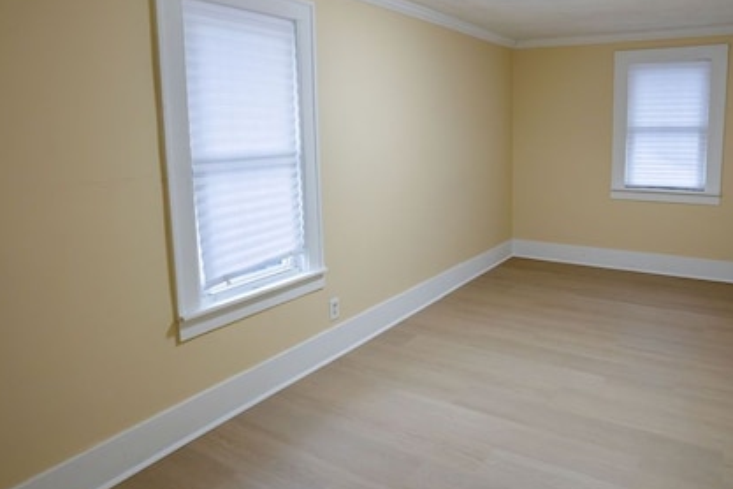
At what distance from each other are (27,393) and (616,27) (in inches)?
190

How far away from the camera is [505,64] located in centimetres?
532

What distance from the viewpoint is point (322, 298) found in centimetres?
345

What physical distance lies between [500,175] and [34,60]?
4.29m

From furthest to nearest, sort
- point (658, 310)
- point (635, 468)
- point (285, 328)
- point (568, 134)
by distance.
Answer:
point (568, 134) > point (658, 310) > point (285, 328) > point (635, 468)

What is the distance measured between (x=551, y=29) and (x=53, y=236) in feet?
13.9

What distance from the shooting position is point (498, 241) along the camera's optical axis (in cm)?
560

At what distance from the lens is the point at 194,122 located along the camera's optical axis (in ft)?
8.55

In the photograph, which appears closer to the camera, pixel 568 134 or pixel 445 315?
pixel 445 315

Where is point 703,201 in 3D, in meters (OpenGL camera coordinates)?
(3.13, 0.39, -4.65)

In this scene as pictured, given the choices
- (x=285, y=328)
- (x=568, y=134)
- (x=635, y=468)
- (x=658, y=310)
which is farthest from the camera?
(x=568, y=134)

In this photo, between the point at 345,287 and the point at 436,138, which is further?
the point at 436,138

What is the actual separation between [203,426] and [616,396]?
2143 millimetres

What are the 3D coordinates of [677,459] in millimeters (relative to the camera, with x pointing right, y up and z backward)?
(1379, -949, -2323)

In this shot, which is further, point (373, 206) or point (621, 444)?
point (373, 206)

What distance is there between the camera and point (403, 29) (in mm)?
3793

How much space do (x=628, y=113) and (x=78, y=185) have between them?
4584 mm

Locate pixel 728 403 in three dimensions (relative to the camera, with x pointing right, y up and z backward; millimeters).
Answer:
(1914, -840, -2720)

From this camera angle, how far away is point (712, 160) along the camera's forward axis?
4520 mm

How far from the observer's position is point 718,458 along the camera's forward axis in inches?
90.6

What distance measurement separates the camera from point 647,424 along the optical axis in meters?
2.60

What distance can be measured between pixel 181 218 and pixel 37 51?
2.80 feet

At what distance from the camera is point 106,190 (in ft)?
7.65
